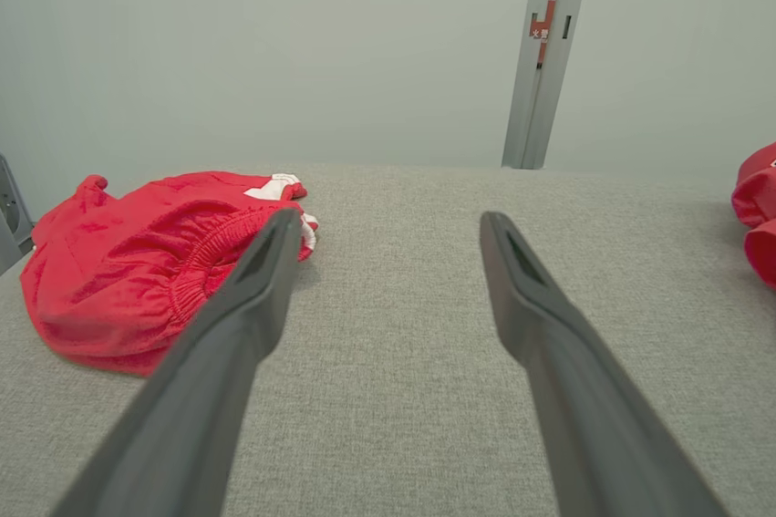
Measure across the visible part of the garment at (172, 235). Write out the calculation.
Actual size ≈ 21.3 cm
Endpoints: (40, 333), (253, 176)
Apparent size = √((253 − 40)² + (333 − 176)²) = 265 px
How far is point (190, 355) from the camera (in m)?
0.068
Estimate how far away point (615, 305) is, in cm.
28.5
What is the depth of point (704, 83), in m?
0.699
